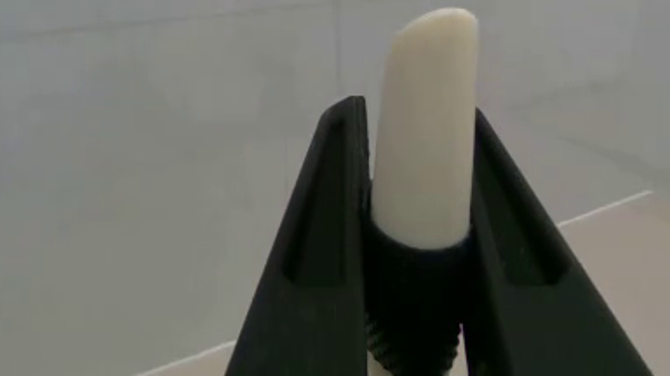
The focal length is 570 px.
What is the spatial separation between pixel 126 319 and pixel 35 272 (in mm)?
92

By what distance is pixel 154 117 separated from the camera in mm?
446

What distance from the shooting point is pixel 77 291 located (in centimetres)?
48.3

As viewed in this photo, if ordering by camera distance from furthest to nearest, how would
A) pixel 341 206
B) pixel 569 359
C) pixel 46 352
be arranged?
1. pixel 46 352
2. pixel 341 206
3. pixel 569 359

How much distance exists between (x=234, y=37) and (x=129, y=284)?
23.0cm

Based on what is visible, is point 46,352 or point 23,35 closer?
point 23,35

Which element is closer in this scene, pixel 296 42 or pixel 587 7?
pixel 296 42

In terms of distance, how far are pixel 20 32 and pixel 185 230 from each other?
203 millimetres

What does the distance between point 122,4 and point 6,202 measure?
0.547ft

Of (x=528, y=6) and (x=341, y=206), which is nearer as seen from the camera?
(x=341, y=206)

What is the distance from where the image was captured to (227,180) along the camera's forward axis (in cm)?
50.1

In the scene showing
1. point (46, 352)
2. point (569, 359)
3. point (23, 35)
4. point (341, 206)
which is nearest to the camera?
point (569, 359)

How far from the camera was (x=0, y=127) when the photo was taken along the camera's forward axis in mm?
399

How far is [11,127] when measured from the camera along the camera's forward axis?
0.402m

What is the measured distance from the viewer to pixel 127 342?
20.89 inches

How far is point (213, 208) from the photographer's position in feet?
1.664

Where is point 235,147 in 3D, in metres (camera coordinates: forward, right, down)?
(0.491, -0.084, -0.035)

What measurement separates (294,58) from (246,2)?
0.064 meters

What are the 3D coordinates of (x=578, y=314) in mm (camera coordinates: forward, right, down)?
(71, 31, 16)

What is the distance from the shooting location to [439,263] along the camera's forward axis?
0.271 feet

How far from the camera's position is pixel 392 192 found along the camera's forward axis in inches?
3.28

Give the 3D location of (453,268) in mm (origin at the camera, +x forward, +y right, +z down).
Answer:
(83, 17, 12)
